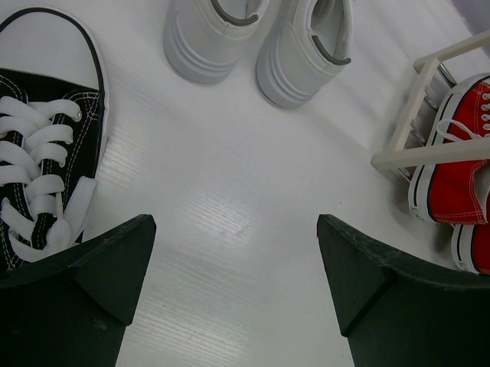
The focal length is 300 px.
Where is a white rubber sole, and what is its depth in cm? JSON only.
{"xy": [201, 70], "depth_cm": 26.3}
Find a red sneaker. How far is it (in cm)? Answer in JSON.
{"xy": [448, 193], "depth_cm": 34.2}
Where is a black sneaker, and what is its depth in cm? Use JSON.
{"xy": [53, 95], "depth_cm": 19.3}
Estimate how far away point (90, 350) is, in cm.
9.1
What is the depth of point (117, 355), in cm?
10.9
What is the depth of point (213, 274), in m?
0.289
